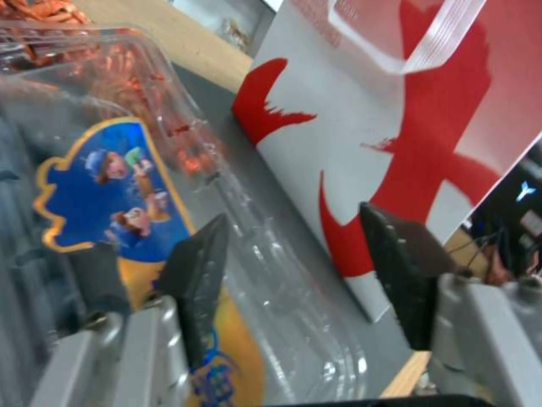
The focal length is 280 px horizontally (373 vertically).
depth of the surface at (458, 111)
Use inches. Around 9.4 inches.
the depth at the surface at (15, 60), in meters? It's 0.181 meters away.
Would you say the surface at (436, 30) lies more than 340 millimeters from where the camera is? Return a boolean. False
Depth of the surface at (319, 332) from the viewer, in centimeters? Its depth is about 23.5 centimeters.
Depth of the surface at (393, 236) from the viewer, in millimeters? 95 millimeters, roughly.
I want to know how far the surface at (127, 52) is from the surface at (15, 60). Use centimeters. Looks like 8.7 centimeters.
